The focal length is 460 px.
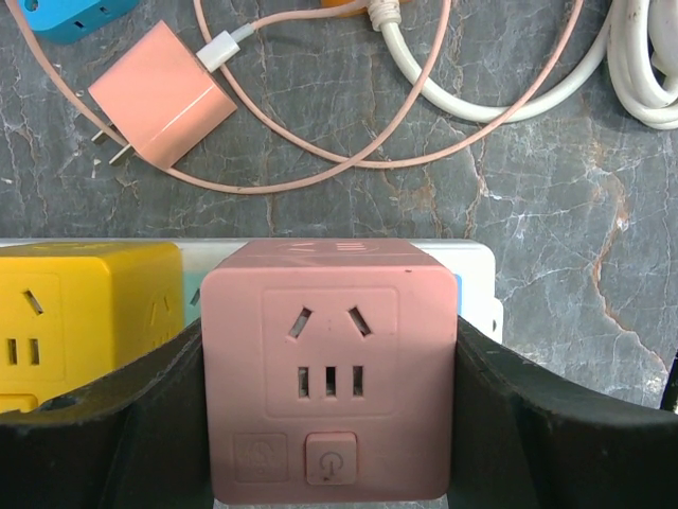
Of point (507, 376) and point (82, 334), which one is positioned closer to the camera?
point (507, 376)

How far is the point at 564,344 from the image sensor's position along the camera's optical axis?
0.709 feet

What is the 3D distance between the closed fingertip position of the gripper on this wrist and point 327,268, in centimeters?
5.0

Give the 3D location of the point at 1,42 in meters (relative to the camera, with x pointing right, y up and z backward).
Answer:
(-0.153, 0.096, -0.206)

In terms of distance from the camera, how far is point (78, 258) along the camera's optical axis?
0.126m

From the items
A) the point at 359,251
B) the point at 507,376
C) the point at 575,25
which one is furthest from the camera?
the point at 575,25

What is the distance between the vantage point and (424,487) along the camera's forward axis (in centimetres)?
11.0

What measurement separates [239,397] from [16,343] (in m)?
0.074

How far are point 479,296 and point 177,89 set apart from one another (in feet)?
0.476

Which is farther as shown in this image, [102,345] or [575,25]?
[575,25]

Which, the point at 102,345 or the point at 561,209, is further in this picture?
the point at 561,209

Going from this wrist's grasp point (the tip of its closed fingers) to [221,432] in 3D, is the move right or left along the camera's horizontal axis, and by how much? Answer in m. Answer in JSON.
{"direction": "left", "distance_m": 0.025}

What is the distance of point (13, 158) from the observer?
0.211 m

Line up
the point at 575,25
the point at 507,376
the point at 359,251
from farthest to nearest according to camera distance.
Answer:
1. the point at 575,25
2. the point at 359,251
3. the point at 507,376

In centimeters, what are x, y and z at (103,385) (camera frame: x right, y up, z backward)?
(-4.4, -2.4, -8.4)

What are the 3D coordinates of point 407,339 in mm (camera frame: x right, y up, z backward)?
(16, -20, -105)

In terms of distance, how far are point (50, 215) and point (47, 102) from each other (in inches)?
2.04

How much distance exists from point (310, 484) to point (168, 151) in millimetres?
142

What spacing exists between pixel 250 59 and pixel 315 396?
6.30 inches

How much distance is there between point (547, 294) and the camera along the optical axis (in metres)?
0.214

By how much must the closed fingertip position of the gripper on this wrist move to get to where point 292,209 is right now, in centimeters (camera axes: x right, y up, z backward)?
(-1.9, 4.0, -6.2)

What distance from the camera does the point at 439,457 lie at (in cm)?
10.9

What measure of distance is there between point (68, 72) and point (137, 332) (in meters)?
0.137

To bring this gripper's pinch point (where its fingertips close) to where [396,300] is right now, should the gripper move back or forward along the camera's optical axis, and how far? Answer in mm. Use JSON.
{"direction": "back", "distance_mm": 45}

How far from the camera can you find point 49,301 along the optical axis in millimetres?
127

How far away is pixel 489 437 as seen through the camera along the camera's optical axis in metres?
0.088

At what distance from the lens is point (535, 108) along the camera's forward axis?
0.199 m
